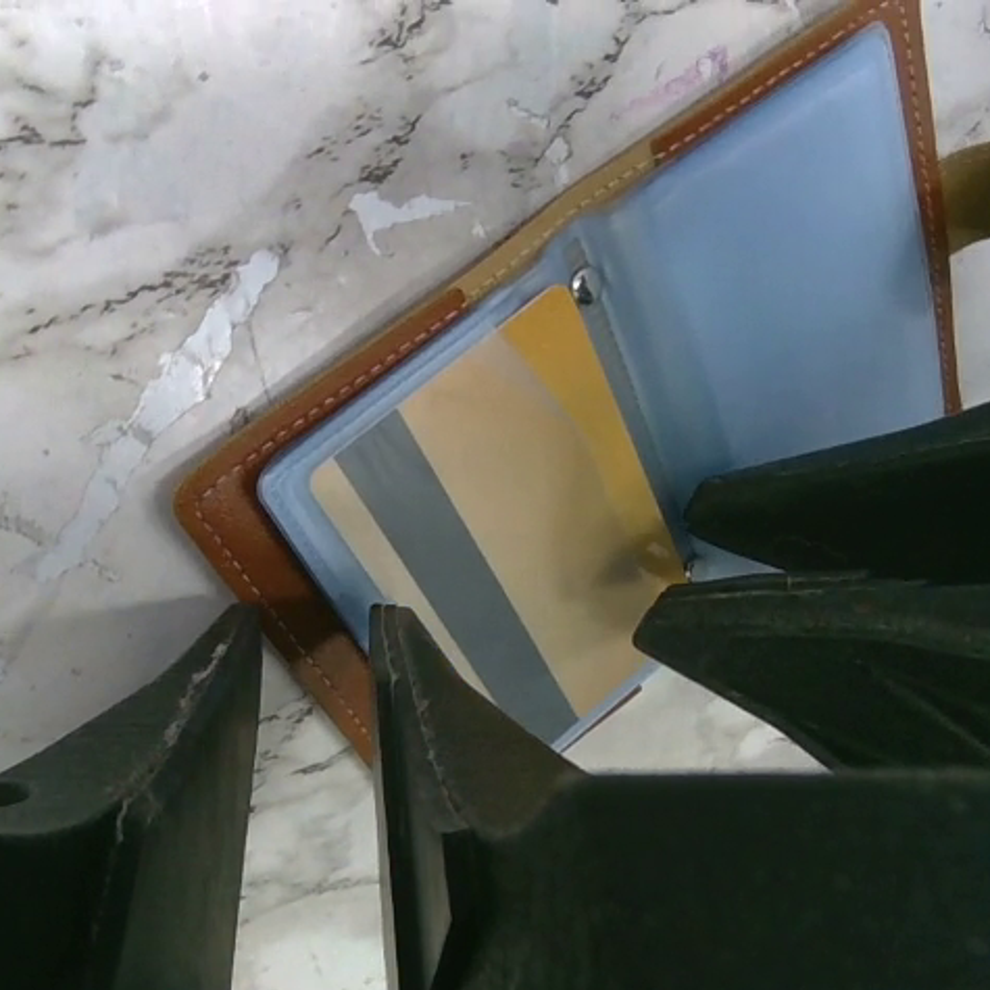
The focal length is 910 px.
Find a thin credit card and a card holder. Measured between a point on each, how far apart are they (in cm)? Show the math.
Thin credit card: at (486, 499), depth ≈ 16.0 cm
Card holder: at (695, 332), depth ≈ 16.8 cm
Offset across the image ≈ 5.1 cm
Depth offset = 16.8 - 16.0 = 0.8 cm
Distance = sqrt(offset across the image^2 + depth offset^2) = sqrt(5.1^2 + 0.8^2) = 5.2 cm
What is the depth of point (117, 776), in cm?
7.8
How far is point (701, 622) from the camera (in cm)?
14.9
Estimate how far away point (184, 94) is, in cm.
12.2
